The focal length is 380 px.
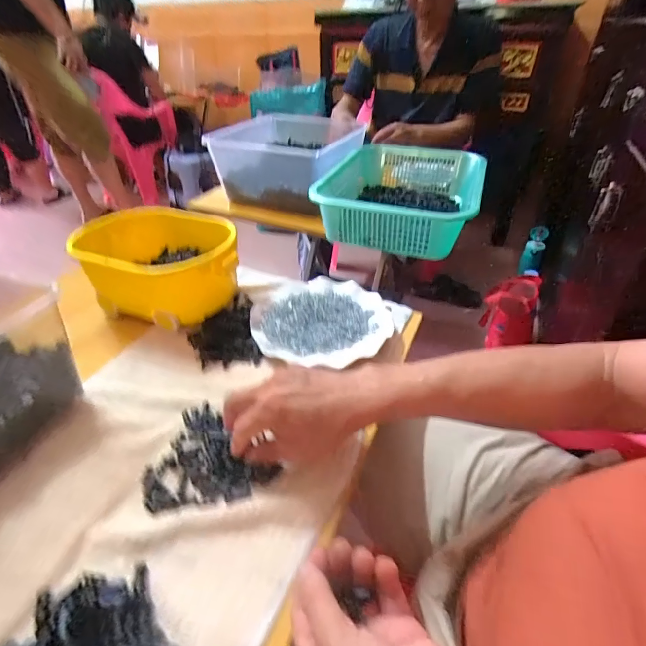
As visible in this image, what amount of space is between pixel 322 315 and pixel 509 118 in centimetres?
159.3

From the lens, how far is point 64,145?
177.9 cm

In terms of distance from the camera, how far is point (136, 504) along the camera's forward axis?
34.0cm

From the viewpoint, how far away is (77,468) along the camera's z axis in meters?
0.369

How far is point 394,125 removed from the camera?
1123 mm

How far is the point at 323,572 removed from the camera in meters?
0.268

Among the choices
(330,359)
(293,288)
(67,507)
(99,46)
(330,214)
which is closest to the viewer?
(67,507)

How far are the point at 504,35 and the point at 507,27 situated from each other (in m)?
0.022

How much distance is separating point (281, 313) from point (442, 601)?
1.172 ft

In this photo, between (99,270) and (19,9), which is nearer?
(99,270)

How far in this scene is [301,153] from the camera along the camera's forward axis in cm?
80.2

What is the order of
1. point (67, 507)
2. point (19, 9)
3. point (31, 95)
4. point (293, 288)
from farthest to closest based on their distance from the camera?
point (31, 95) > point (19, 9) > point (293, 288) > point (67, 507)

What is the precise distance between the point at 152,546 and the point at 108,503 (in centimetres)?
6.6

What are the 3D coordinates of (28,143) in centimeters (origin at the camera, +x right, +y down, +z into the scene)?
(-164.5, -100.1, 214.5)

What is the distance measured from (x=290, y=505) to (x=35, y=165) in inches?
107.89

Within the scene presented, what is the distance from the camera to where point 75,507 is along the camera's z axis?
0.339m

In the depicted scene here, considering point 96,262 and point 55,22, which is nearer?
point 96,262

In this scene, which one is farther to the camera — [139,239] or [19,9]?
[19,9]

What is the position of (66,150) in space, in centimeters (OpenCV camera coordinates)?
(-121.3, -81.8, 181.9)

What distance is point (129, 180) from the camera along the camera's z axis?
6.801 ft

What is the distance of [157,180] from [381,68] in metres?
1.402

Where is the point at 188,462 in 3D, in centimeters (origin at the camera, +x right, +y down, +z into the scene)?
(-13.0, 13.5, 37.2)

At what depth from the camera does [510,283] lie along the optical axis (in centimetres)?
113.3
